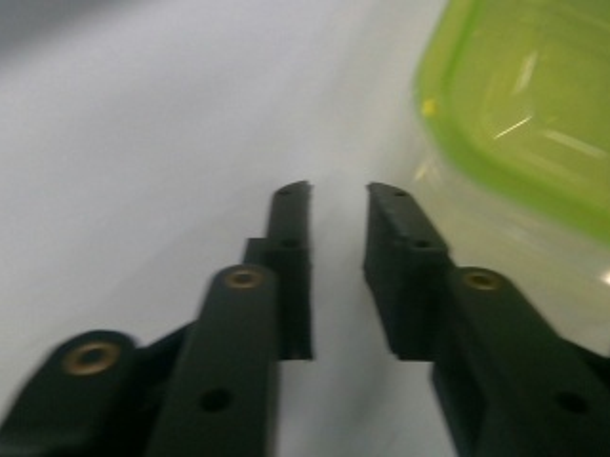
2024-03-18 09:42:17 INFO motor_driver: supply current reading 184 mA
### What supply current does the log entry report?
184 mA

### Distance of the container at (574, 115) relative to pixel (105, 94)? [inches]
6.8 inches

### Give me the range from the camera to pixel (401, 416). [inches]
4.3 inches

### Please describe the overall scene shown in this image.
The image shows a pair of dark gripper jaws extending over a pale, whitish surface. A translucent yellow-green object with a rounded corner is partly visible at the upper right. The view is somewhat blurry.

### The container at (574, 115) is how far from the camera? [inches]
6.3 inches

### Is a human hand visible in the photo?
No, there is no human hand visible in the photo.

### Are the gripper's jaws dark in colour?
Yes, they are dark.

